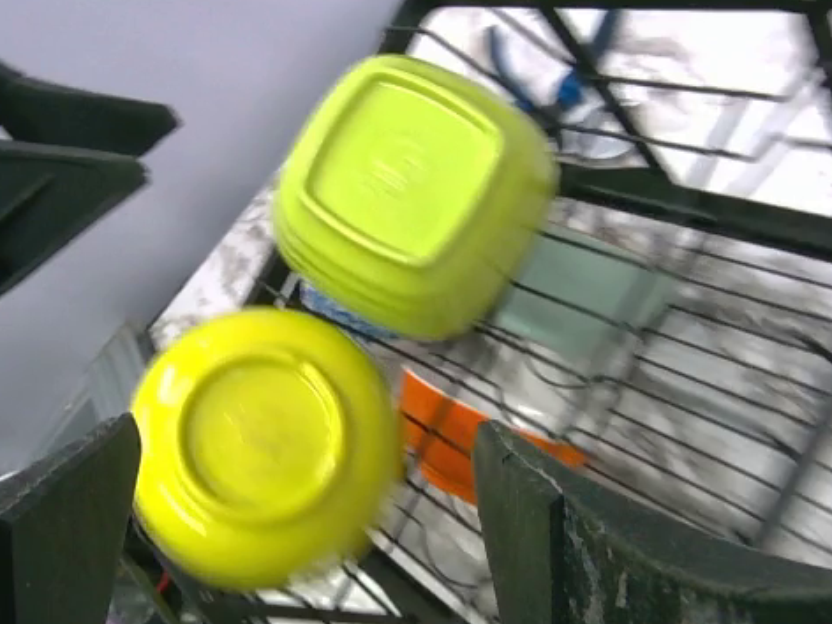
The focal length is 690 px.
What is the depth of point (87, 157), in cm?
26.2
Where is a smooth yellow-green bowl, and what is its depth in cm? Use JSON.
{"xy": [265, 415], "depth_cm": 23.5}
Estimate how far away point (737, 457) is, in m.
0.377
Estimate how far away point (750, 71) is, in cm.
44.0
